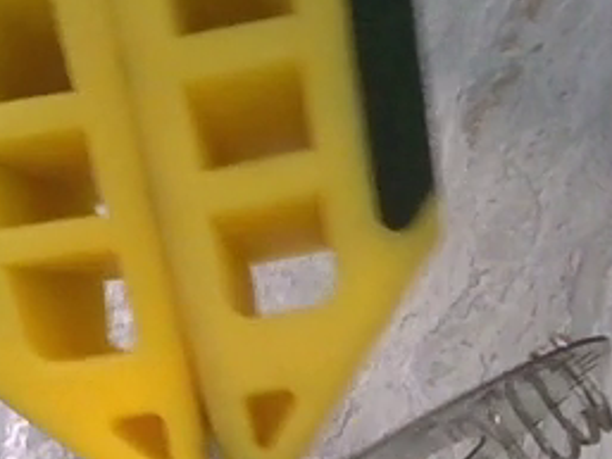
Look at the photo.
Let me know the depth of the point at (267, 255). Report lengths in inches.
3.7in
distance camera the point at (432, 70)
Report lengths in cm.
30.8cm
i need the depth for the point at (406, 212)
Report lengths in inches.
3.3in
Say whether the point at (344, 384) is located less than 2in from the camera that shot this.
no
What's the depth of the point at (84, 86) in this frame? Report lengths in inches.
3.2in
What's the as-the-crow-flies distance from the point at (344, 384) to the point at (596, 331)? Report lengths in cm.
19.6cm
